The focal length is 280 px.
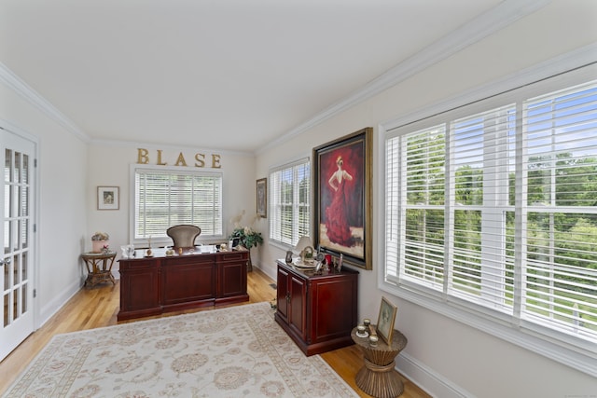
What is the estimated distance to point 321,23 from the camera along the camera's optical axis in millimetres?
1855

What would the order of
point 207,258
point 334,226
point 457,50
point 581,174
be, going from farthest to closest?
1. point 207,258
2. point 334,226
3. point 457,50
4. point 581,174

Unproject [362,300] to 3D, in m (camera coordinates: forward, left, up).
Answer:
(2.91, -0.66, -1.06)

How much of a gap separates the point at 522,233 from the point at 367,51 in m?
1.66

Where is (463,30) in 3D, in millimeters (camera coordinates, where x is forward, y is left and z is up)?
(1871, -1100, 1128)

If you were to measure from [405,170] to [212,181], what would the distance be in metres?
4.65

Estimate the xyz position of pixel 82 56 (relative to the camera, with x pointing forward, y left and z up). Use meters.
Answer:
(2.27, 1.75, 1.16)

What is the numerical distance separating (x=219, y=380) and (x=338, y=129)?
2.82 m

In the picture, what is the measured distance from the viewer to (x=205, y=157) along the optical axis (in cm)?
605

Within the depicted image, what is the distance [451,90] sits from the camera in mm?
2037

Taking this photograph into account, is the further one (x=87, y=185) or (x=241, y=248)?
(x=87, y=185)

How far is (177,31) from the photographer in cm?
193

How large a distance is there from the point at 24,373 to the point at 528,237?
3980 mm

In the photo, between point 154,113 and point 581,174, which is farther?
point 154,113

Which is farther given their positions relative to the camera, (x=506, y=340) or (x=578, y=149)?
(x=506, y=340)

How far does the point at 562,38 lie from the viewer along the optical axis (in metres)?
1.47

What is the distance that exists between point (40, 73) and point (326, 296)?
343 cm

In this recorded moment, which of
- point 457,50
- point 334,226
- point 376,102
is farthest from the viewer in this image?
point 334,226

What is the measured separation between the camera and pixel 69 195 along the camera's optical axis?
4.26 meters

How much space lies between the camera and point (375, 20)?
1826 millimetres

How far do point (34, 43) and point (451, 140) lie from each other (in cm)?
318

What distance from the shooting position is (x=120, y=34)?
1969 millimetres

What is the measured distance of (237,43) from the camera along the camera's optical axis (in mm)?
2084
